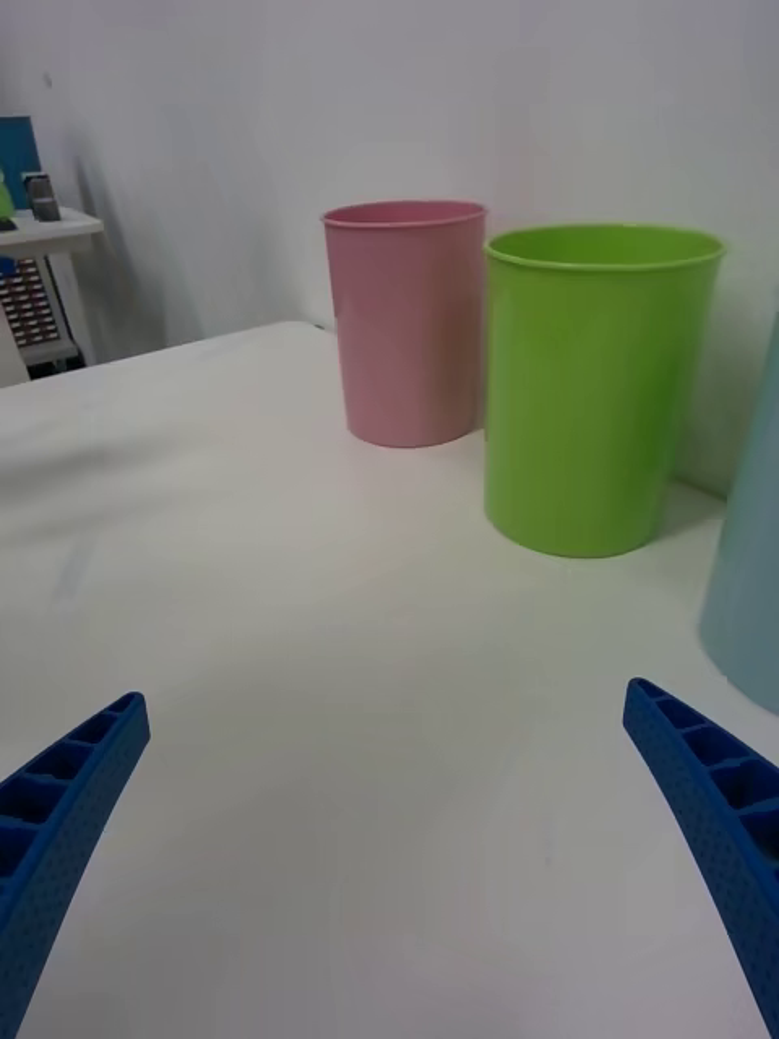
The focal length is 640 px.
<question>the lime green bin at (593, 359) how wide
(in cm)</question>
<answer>14.0cm</answer>
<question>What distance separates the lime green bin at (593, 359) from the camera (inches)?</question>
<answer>16.3in</answer>
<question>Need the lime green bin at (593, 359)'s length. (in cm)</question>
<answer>26.3cm</answer>
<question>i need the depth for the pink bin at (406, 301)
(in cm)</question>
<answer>59.5cm</answer>
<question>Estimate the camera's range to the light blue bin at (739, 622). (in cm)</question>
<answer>37.3cm</answer>
